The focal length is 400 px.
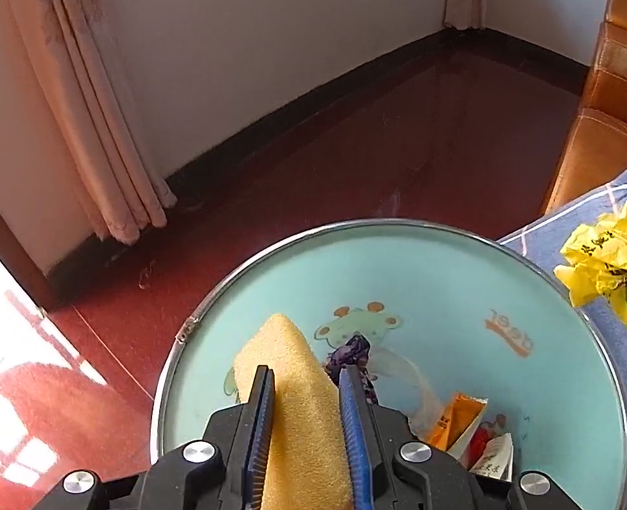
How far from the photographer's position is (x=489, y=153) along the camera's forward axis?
4.478 feet

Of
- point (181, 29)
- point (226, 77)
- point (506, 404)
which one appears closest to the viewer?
point (506, 404)

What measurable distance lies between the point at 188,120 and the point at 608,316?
3.594 feet

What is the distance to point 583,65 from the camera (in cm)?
185.7

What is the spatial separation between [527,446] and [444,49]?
2398 mm

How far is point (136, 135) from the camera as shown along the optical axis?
792 mm

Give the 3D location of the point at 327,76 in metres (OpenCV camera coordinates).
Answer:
(0.058, -0.706, 1.458)

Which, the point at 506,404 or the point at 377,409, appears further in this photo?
the point at 506,404

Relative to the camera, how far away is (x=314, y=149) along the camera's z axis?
1.36m

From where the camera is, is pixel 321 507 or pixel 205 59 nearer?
pixel 321 507

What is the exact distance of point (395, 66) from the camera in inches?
70.42

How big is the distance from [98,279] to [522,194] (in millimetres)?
1347

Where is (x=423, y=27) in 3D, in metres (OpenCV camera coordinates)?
(0.604, -1.251, 1.853)

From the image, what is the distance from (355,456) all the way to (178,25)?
1.06m

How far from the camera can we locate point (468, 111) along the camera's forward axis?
1586 millimetres

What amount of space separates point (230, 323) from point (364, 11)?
163.6 cm

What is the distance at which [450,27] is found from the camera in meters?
2.04

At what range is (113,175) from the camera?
78.2 centimetres

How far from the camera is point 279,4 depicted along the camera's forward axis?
3.542 ft

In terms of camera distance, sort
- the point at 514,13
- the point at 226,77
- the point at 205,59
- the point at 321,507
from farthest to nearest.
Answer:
the point at 514,13, the point at 226,77, the point at 205,59, the point at 321,507

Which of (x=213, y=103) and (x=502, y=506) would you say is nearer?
(x=502, y=506)

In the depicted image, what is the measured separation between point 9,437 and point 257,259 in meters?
0.96

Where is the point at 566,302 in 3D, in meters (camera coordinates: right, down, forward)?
(0.134, 0.023, 0.178)
